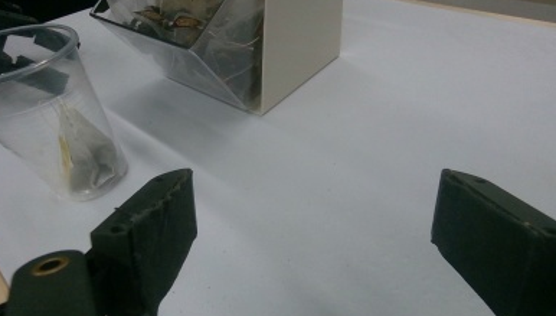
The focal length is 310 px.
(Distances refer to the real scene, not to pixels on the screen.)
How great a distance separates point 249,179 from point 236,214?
29 mm

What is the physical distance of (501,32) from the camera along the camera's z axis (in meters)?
0.34

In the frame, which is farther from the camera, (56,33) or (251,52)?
(251,52)

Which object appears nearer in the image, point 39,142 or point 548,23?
point 39,142

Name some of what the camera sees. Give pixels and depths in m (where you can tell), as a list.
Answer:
- white-topped dispenser box (268,39): 0.230 m
- clear plastic cup (51,113)
- tea bag (81,153): 0.190 m

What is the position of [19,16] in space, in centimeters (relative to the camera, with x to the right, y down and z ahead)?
(-27.4, -15.0, 33.9)

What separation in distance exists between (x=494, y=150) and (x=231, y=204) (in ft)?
0.61

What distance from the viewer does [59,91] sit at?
0.16 meters

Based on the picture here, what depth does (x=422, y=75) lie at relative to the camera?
0.950 ft

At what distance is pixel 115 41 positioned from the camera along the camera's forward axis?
0.40 metres

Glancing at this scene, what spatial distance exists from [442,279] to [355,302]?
0.05 m

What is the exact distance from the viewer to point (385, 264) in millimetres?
164

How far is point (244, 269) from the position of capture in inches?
6.65

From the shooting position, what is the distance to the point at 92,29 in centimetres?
43.3

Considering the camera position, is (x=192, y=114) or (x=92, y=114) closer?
(x=92, y=114)

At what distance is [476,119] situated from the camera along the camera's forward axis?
242 mm

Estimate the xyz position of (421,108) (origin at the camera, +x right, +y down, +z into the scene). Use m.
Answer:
(0.118, -0.040, 0.255)

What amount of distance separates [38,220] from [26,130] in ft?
0.24
